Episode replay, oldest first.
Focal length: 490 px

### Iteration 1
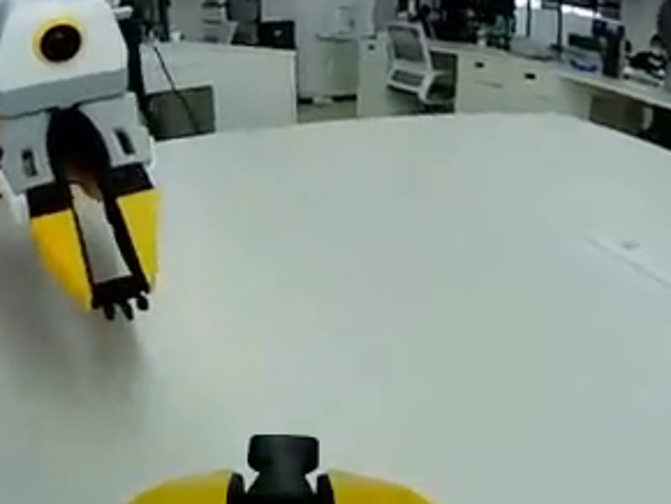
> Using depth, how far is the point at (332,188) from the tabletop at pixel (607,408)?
0.31 m
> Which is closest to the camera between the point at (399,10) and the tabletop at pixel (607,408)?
the tabletop at pixel (607,408)
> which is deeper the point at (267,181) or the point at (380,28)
the point at (380,28)
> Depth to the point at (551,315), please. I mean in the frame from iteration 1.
0.27 m

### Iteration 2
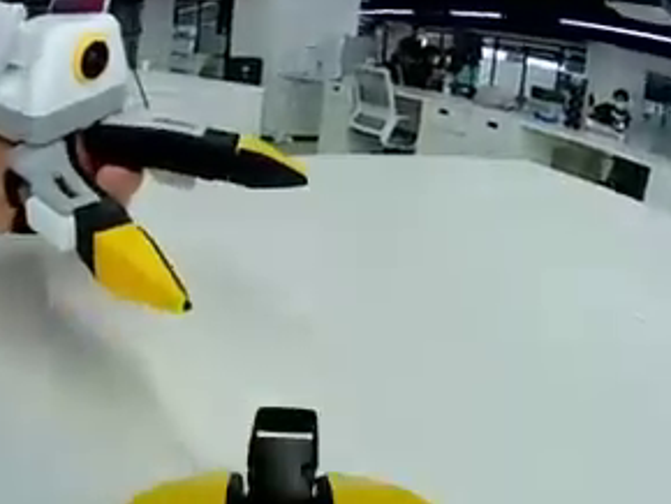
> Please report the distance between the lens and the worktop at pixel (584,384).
0.24 m
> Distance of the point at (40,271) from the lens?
0.29 m
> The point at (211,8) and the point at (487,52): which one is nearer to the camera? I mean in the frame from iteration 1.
the point at (487,52)
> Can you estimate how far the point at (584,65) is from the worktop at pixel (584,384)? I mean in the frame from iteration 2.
5.41 m

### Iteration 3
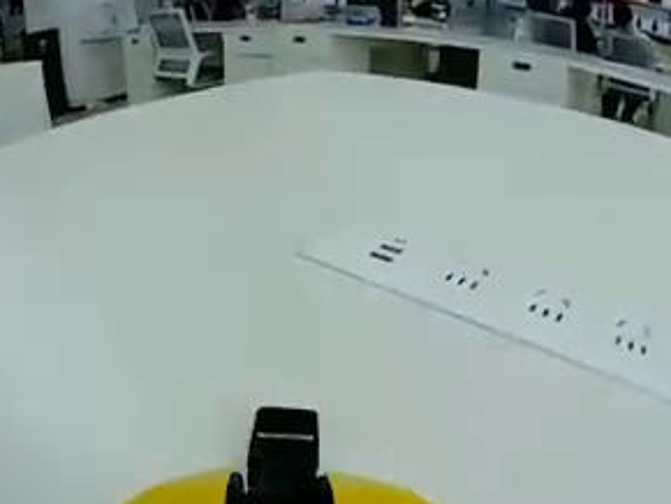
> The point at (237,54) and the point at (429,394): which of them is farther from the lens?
the point at (237,54)
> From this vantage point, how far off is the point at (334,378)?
0.17 m
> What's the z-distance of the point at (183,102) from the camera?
0.61 m
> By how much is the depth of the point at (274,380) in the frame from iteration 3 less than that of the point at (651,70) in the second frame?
3.79 m
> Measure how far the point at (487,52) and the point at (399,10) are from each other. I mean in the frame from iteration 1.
1.07 m
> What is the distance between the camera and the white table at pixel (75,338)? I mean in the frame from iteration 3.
0.18 m
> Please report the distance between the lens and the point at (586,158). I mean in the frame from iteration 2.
2.68 m
